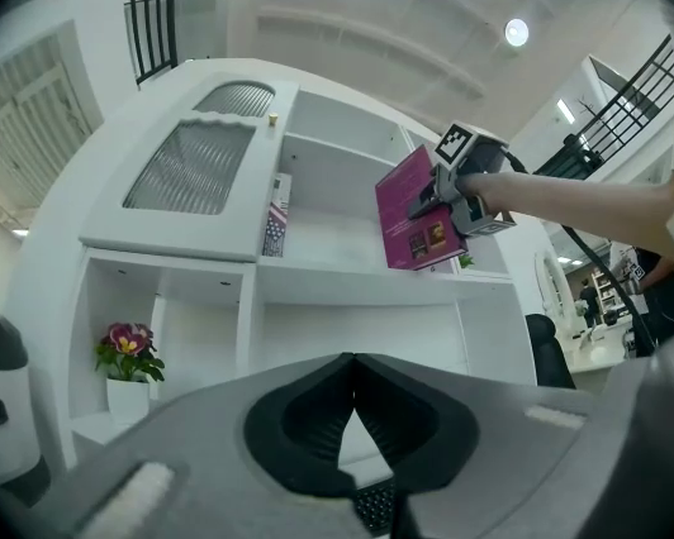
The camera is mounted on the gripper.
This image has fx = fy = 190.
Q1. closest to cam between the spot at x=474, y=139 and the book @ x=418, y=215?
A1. Pretty sure it's the spot at x=474, y=139.

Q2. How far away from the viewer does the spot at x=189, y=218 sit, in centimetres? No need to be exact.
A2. I'd say 23 centimetres.

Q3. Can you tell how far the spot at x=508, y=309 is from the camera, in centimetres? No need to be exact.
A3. That's 46 centimetres.

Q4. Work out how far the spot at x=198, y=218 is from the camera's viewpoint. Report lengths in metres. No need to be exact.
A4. The spot at x=198, y=218 sits about 0.23 metres away.

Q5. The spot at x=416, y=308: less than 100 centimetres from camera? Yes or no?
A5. Yes

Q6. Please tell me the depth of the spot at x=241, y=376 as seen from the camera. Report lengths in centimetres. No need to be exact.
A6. Approximately 19 centimetres.

